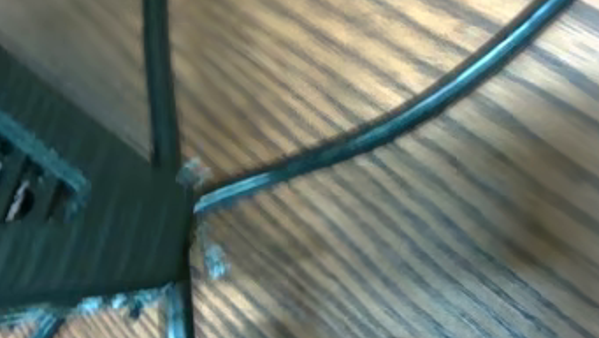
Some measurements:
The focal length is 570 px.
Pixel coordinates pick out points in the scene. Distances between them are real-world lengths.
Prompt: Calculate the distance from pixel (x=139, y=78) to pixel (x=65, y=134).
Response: 0.07 m

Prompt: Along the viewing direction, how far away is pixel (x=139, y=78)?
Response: 0.14 m

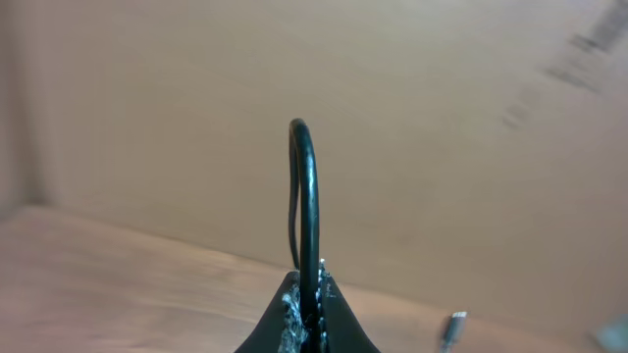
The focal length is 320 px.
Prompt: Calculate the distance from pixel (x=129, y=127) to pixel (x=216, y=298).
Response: 0.40 m

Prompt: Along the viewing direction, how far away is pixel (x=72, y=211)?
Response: 0.76 m

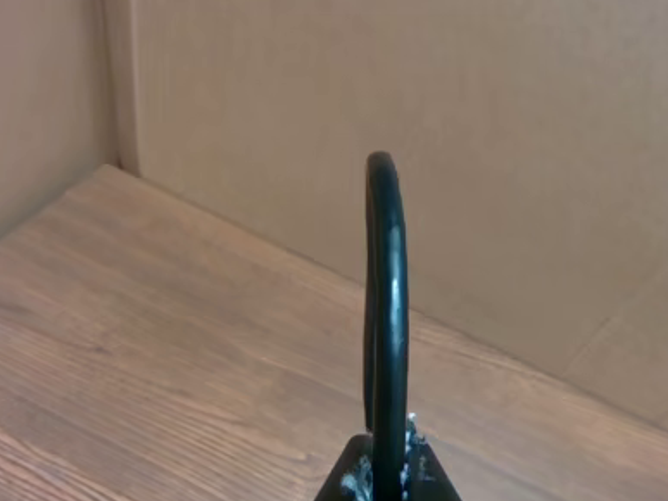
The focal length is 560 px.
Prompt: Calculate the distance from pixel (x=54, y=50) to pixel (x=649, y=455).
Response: 0.90 m

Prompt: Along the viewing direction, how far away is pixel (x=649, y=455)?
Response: 0.68 m

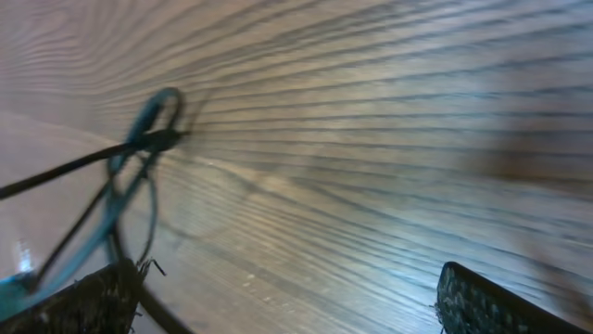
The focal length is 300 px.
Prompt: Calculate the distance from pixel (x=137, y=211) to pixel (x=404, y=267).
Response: 0.26 m

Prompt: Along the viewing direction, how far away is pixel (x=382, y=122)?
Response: 0.14 m

